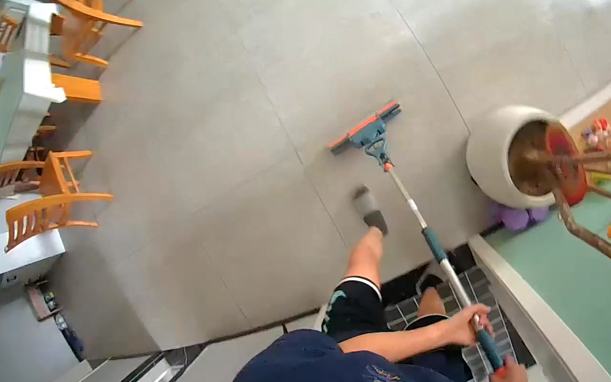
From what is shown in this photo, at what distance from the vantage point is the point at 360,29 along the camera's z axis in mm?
1265

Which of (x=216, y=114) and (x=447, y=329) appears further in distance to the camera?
(x=216, y=114)

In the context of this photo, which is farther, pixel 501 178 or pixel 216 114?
pixel 216 114

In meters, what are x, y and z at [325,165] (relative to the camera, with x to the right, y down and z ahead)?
(0.097, -0.125, 1.469)

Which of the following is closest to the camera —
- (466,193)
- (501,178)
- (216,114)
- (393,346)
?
(393,346)

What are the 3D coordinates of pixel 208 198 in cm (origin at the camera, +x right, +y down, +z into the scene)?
(-58.5, 4.9, 172.0)

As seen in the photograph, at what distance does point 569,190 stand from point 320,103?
1144 mm

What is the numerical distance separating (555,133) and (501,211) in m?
0.54

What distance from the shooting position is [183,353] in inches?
78.15

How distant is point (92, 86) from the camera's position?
1.79m

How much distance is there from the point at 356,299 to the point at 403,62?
3.506 ft

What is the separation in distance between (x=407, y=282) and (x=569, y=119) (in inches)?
45.88

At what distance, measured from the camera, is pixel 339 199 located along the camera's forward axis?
4.949 ft

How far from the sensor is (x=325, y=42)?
1324 millimetres

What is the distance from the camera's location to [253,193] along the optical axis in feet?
5.34

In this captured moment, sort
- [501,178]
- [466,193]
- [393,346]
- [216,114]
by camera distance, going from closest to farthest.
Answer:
[393,346]
[501,178]
[466,193]
[216,114]

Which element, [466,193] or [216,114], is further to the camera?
[216,114]

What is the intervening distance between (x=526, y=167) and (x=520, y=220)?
1.134 ft

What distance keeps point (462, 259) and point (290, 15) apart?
214.7 cm

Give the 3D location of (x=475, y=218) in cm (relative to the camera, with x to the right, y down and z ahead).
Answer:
(78.8, 14.2, 121.6)

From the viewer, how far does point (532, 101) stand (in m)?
1.03

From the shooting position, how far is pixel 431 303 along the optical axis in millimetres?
1097

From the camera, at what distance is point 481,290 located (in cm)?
131.6
